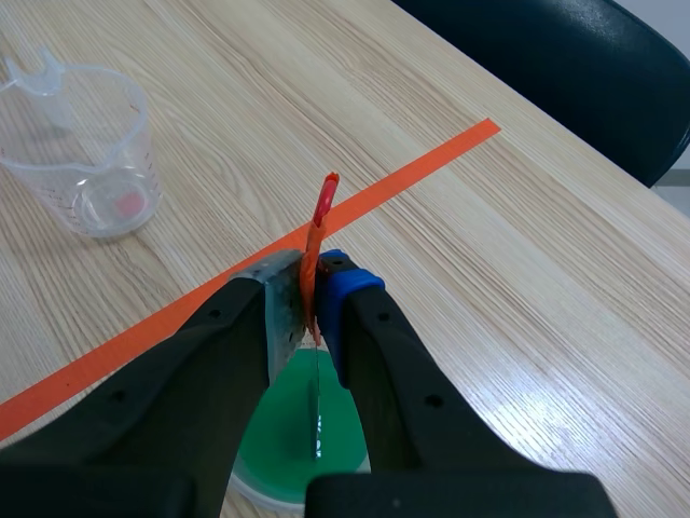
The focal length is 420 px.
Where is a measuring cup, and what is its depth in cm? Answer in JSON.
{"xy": [76, 139], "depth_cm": 34.6}
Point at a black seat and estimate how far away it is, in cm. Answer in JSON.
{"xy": [593, 65], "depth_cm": 43.8}
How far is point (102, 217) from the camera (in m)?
0.275
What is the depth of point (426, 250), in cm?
33.6
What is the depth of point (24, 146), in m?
0.282
